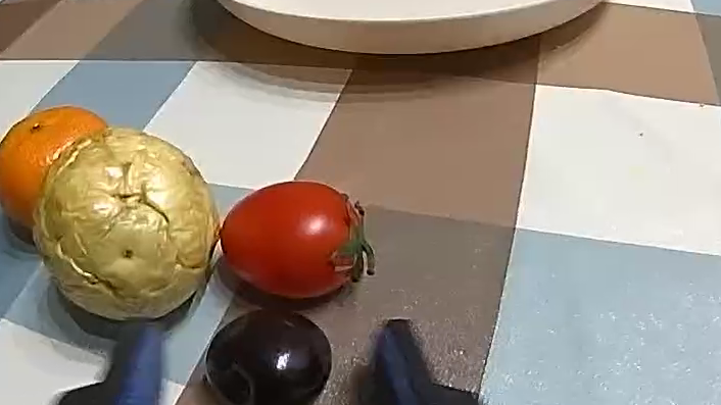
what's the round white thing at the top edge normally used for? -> holding or serving food
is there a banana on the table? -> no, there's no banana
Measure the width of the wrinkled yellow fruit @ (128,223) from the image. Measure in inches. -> 1.7 inches.
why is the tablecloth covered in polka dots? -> it isn't, it has a checked pattern
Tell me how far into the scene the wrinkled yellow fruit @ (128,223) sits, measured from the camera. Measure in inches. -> 5.2 inches.
